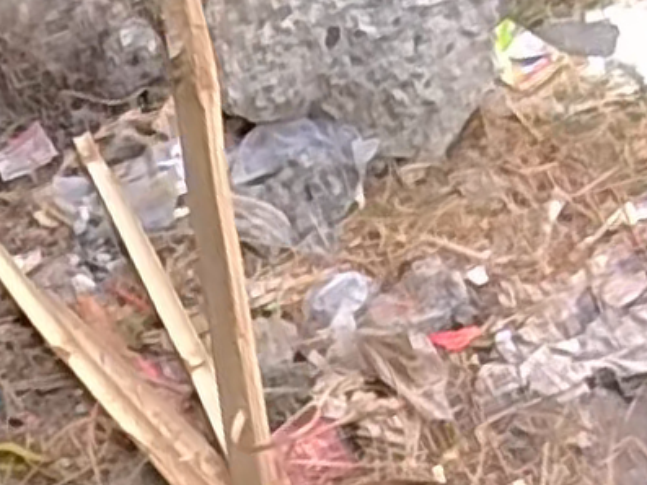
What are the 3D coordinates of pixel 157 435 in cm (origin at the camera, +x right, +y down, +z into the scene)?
(-15.7, 18.2, 96.6)

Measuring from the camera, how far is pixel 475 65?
1.184 meters

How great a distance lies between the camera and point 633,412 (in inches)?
39.68

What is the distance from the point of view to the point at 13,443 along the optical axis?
0.973m

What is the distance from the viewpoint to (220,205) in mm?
342

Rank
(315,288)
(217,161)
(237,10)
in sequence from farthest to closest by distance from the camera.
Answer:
(237,10)
(315,288)
(217,161)

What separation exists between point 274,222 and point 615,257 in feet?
1.205

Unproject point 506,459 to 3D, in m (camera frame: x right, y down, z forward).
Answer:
(0.169, 0.203, 0.967)

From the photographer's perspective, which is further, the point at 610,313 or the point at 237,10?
the point at 237,10

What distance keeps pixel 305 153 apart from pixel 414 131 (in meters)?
0.131

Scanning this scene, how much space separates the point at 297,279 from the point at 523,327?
24.4cm

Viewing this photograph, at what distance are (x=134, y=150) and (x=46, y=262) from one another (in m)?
0.185

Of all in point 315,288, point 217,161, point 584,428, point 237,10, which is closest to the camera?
point 217,161

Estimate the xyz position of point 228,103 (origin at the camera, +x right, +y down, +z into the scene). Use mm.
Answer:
(-110, -160, 1202)

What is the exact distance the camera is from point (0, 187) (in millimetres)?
1241

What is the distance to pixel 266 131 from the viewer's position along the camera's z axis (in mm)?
1219

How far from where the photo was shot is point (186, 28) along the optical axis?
1.182 ft

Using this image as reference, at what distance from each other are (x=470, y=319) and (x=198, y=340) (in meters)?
0.285

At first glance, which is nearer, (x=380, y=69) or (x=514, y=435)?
(x=514, y=435)

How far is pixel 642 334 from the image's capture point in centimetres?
103.7

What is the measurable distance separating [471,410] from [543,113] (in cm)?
43.2

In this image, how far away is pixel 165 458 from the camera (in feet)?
3.110

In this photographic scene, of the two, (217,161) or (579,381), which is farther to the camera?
(579,381)
